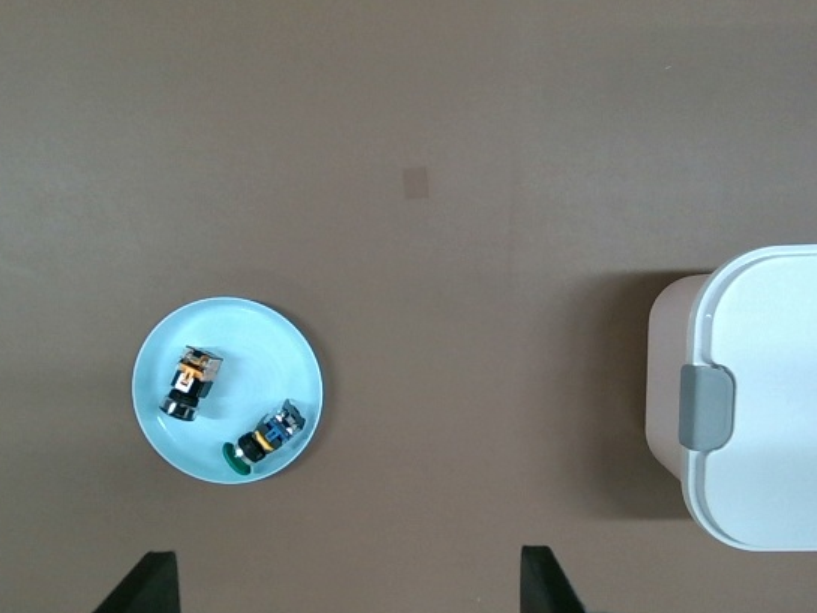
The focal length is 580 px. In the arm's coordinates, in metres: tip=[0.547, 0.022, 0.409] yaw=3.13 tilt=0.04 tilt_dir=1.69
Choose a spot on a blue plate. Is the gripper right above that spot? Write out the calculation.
Blue plate: at (270, 366)
Spot straight below the gripper: (377, 351)
Gap right in the picture ≈ -0.107 m
Gap up in the picture ≈ -0.012 m
Picture right, in the arm's axes = (cos(yaw), sin(yaw)) = (cos(3.13), sin(3.13)) = (-1.000, 0.012)
Picture up, in the arm's axes = (-sin(yaw), cos(yaw)) = (-0.012, -1.000)
Move = gap right × picture right + gap up × picture up = -0.107 × (-1.000, 0.012) + (-0.012) × (-0.012, -1.000) = (0.107, 0.011) m
Goal = tip + move = (0.547, 0.022) + (0.107, 0.011) = (0.654, 0.033) m
Length of the move = √(0.107² + 0.011²) = 0.108 m
Lined up (within 0.02 m)? 0.108 ≥ 0.02, so no
